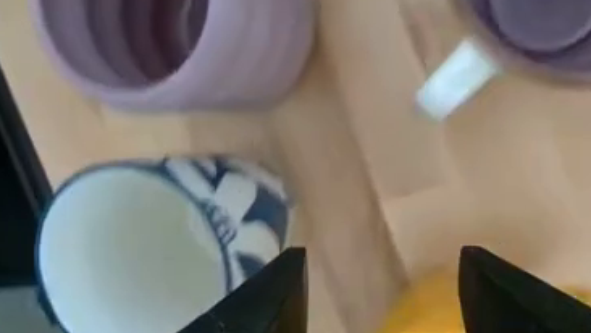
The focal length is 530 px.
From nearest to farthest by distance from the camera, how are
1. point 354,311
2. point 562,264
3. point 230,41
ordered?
point 230,41
point 562,264
point 354,311

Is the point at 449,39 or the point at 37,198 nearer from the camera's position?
the point at 449,39

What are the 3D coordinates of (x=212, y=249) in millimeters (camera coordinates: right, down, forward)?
(-29, 29, 186)

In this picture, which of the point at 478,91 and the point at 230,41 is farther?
the point at 478,91

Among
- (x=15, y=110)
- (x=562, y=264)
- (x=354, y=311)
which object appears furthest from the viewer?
(x=15, y=110)

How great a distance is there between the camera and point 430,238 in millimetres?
270

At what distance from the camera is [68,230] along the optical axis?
202 mm

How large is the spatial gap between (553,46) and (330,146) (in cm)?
12.0

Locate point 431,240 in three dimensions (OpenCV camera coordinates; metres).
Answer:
(0.072, 0.039, 0.269)

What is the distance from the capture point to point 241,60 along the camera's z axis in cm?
19.7

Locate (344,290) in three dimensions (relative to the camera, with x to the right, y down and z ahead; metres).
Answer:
(0.028, 0.069, 0.288)

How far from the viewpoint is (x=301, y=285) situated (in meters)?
0.09

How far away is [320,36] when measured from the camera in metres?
0.27

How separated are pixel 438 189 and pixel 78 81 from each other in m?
0.17

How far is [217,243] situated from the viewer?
0.610ft

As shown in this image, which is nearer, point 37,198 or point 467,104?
point 467,104

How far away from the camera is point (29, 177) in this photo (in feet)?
1.12

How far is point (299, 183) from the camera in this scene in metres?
0.29

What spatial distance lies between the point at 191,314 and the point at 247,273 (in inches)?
0.96

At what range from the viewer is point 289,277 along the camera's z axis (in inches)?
3.49

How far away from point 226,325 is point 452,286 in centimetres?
20.0

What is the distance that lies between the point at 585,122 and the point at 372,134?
104 mm

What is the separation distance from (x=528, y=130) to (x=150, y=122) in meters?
0.21
